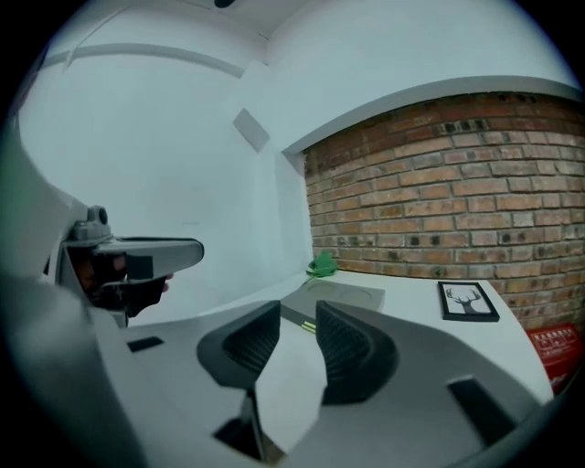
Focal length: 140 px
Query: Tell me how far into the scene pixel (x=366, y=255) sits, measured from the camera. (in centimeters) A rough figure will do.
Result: 57 centimeters
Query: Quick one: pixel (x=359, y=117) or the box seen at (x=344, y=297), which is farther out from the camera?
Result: pixel (x=359, y=117)
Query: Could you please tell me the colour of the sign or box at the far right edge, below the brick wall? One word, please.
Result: Red
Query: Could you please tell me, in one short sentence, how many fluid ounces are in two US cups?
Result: There are 16 US fluid ounces in two US cups.
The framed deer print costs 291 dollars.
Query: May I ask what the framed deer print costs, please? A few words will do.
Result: 291 dollars
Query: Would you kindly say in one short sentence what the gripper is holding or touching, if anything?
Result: The gripper doesn't appear to be holding anything.
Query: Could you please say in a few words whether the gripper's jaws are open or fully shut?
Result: Open, with a gap between
